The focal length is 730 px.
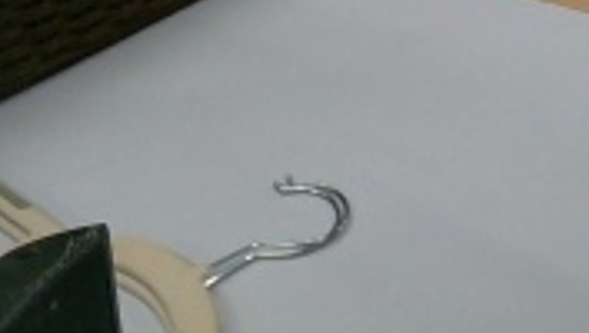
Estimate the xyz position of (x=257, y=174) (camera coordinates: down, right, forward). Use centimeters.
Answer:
(0.5, -1.8, 38.6)

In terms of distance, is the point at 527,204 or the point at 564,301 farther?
the point at 527,204

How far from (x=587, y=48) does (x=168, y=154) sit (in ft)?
0.845

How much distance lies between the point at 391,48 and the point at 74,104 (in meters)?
0.200

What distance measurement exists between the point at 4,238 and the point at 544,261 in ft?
0.862

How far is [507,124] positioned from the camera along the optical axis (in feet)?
1.256

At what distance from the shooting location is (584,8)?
504 mm

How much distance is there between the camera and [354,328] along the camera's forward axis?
0.295 metres

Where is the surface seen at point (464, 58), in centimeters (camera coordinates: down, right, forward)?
(-6.7, 10.6, 44.2)

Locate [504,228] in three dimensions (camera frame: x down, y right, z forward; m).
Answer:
(0.028, 0.097, 0.325)

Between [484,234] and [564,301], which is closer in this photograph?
[564,301]

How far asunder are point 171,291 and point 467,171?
0.507 ft

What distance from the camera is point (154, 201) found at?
382 millimetres

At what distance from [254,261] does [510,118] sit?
0.162 meters

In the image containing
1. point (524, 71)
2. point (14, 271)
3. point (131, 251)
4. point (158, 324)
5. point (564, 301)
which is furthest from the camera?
point (524, 71)

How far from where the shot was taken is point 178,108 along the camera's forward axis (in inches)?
17.61

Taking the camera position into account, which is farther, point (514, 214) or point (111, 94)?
point (111, 94)

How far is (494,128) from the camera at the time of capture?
38.3cm

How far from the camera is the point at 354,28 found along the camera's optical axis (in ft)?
1.608

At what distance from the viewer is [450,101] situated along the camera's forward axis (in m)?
0.409

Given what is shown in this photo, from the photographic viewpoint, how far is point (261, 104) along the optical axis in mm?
436

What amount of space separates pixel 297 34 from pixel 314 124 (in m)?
0.107

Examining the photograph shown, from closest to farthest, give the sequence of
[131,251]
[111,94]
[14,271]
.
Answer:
[14,271] < [131,251] < [111,94]
